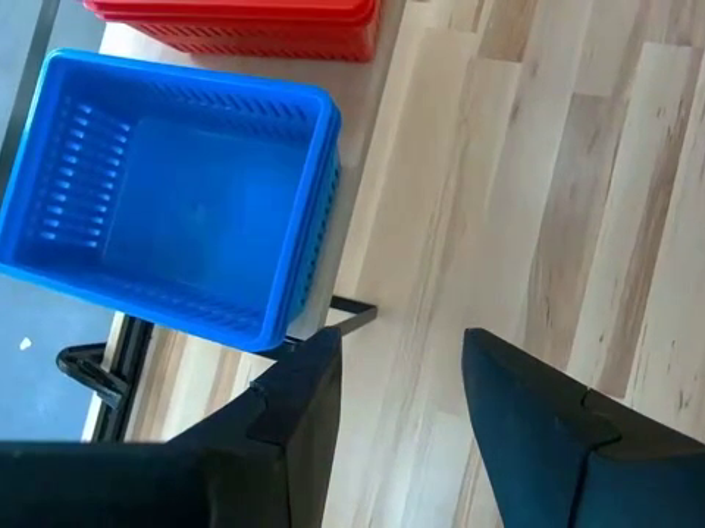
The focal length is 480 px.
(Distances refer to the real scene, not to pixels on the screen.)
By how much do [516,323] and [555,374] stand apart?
12.20 inches

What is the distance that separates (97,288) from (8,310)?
1.634 meters

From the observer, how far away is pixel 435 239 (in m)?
0.397

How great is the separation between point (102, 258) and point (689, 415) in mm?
415

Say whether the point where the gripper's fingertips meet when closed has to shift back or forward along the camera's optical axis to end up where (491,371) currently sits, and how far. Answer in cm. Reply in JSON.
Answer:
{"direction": "back", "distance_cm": 2.3}

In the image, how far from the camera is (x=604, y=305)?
0.359 metres

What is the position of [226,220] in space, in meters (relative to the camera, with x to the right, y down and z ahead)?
(-0.071, -0.024, 0.272)

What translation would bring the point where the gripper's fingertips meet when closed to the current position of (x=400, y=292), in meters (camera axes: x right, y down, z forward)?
(0.027, 0.004, 0.290)

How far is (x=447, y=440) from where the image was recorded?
0.378 meters

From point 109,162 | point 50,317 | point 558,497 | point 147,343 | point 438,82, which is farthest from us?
point 50,317

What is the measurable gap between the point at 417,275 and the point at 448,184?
0.266ft

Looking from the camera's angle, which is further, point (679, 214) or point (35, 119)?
point (679, 214)

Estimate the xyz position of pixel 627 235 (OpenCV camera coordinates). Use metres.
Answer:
(0.214, -0.022, 0.361)

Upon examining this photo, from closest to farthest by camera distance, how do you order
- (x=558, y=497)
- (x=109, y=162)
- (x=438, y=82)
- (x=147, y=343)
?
(x=558, y=497) → (x=109, y=162) → (x=438, y=82) → (x=147, y=343)

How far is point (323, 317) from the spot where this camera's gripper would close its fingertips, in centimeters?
16.5

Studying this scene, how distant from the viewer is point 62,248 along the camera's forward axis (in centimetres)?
26.8

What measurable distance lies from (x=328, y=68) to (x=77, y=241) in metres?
0.175

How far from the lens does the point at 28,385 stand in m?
1.485

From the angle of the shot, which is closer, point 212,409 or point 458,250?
point 458,250

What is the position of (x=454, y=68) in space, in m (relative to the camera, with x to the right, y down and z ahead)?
(0.089, -0.170, 0.409)

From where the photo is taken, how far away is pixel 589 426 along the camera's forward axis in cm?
6.2

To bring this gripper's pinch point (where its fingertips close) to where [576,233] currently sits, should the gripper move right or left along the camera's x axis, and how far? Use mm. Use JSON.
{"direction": "right", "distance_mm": 164}

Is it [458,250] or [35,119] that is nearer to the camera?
[35,119]

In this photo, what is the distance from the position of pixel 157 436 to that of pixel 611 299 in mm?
408

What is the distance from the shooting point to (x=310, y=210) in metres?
0.206

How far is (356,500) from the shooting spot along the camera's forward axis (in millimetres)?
391

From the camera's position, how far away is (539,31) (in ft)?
1.297
